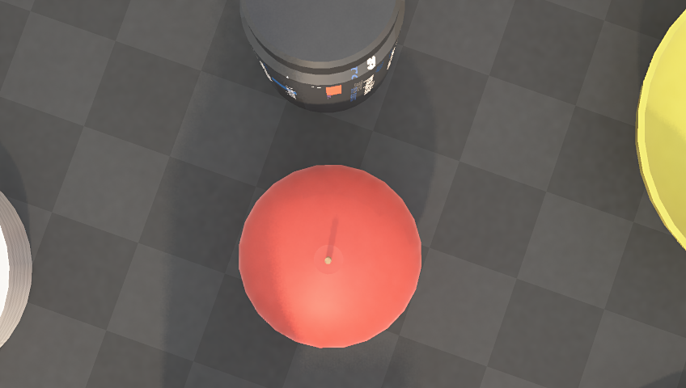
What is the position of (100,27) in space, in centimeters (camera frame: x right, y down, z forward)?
(-12.5, -8.6, 35.6)

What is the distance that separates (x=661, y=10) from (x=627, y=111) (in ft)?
0.184

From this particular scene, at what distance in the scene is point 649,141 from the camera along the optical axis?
332 millimetres

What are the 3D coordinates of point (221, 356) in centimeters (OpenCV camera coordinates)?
(-6.2, 8.2, 34.8)

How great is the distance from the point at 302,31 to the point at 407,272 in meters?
0.107

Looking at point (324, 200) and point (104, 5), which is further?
point (104, 5)

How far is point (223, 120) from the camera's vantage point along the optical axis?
1.160ft

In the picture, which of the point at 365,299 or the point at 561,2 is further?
the point at 561,2

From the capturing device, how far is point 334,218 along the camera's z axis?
10.94 inches

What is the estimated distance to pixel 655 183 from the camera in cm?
32.8

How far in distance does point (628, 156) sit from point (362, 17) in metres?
0.174

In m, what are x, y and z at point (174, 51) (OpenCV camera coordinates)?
(-0.087, -0.074, 0.355)

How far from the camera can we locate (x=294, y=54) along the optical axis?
0.259 m

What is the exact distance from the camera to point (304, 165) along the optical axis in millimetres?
353

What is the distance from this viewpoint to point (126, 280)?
1.148 feet

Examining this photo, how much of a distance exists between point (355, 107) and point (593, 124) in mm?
122

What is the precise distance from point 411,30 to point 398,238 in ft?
0.409

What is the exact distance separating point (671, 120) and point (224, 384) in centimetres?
26.1

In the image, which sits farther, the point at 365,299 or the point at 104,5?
the point at 104,5

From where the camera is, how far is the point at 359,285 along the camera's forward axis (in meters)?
0.277

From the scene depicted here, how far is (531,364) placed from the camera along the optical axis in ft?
1.141
